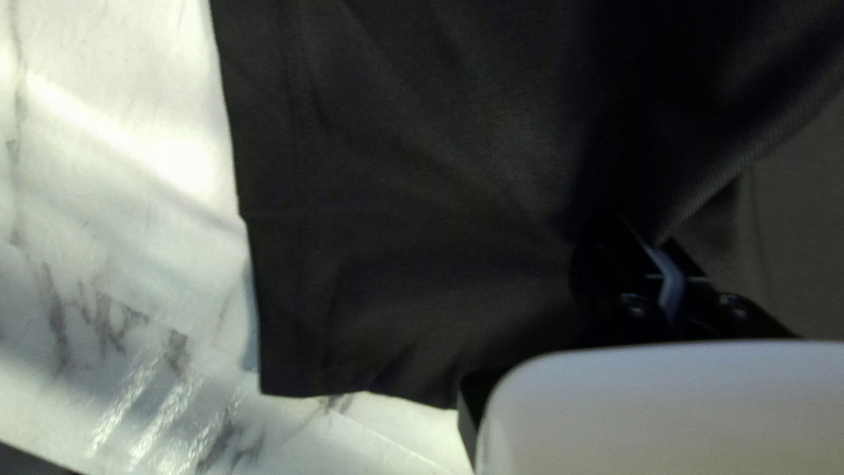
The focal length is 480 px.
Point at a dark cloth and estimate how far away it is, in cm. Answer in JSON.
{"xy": [446, 121], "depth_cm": 14.7}
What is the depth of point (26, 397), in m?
0.244
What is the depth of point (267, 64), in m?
0.143
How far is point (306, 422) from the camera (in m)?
0.238
